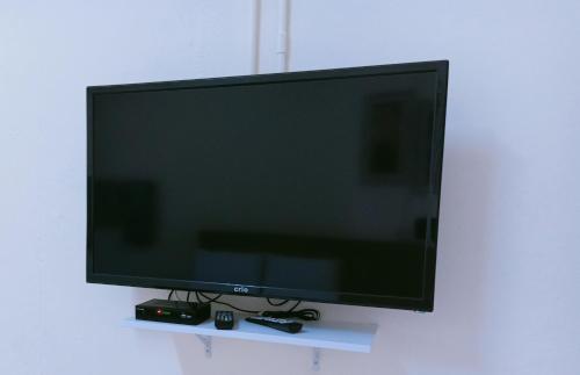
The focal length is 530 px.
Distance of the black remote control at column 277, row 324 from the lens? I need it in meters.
Maybe 1.096 m.

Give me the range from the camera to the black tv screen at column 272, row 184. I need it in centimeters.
It's roughly 111.6 cm from the lens.

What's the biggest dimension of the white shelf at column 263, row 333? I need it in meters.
Roughly 0.510 m.

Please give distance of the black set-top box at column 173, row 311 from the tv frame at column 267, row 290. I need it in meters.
About 0.221 m.

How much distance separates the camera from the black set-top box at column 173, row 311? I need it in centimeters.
Maybe 115.8 cm.

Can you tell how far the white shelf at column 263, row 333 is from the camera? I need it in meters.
Around 1.087 m.

